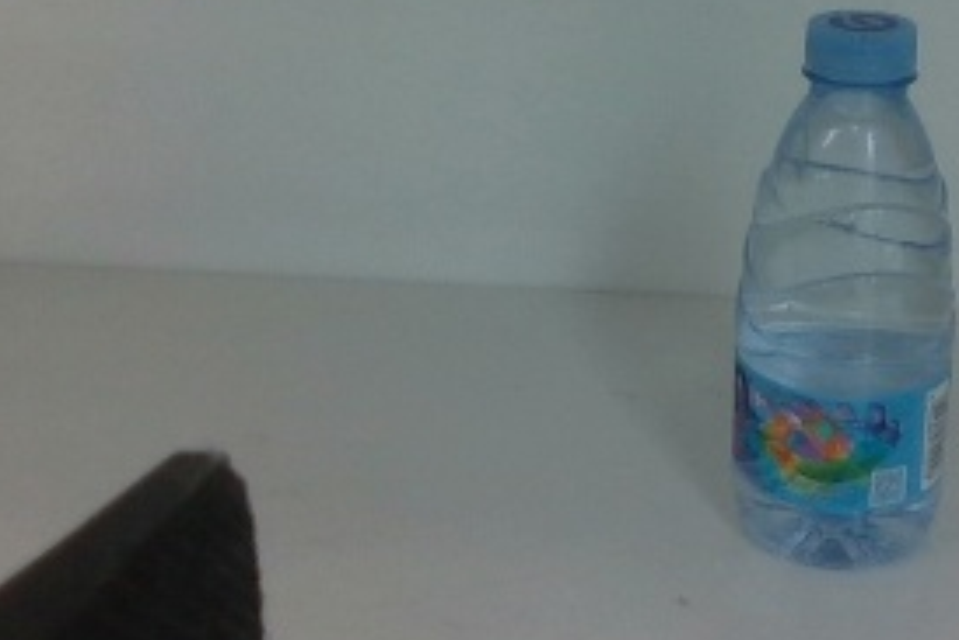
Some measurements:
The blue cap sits 438 mm from the camera.
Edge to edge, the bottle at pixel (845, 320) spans 62 mm.
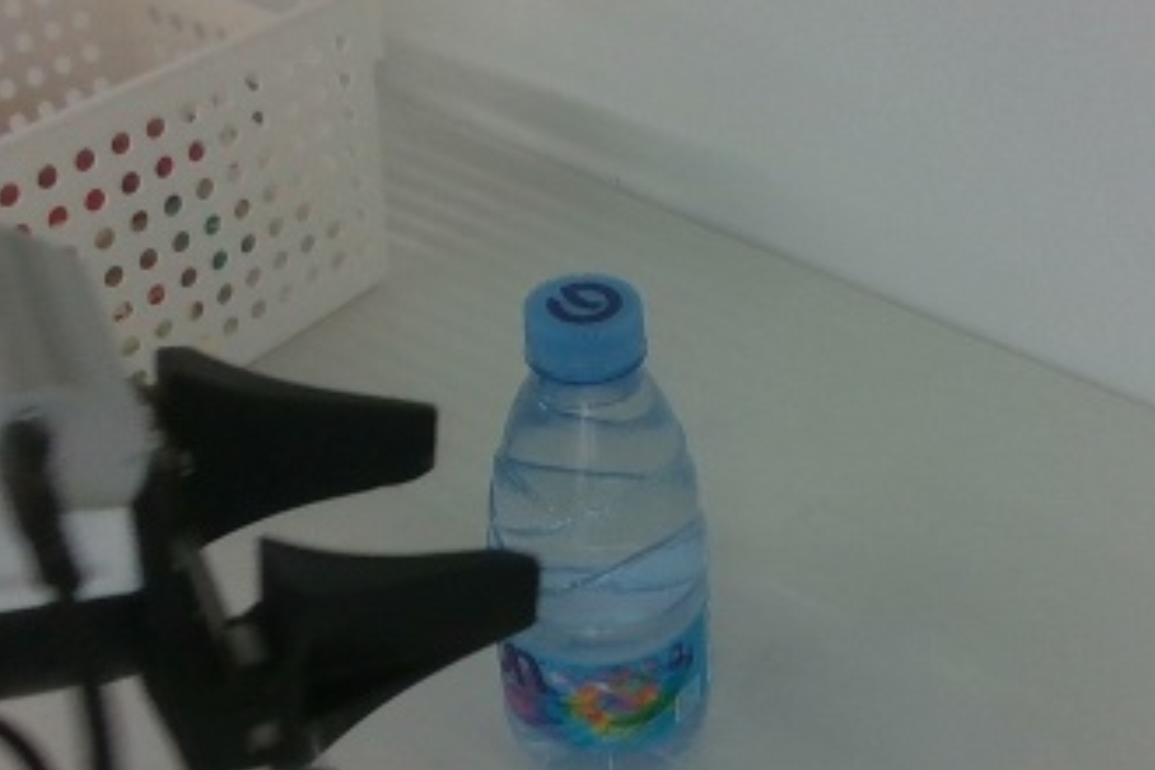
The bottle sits 449 mm from the camera.
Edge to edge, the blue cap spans 29 mm.
